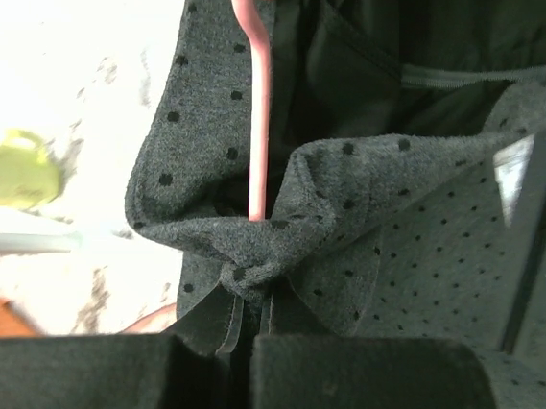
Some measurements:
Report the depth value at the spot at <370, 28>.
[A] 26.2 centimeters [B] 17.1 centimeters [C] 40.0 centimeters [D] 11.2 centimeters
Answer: B
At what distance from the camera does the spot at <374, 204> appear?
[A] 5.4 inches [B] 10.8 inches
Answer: A
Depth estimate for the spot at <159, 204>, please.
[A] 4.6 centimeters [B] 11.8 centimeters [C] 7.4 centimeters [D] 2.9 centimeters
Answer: B
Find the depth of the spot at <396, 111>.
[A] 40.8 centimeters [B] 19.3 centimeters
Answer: B
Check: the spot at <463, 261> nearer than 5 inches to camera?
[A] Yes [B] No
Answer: B
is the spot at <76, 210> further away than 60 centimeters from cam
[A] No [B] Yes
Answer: A
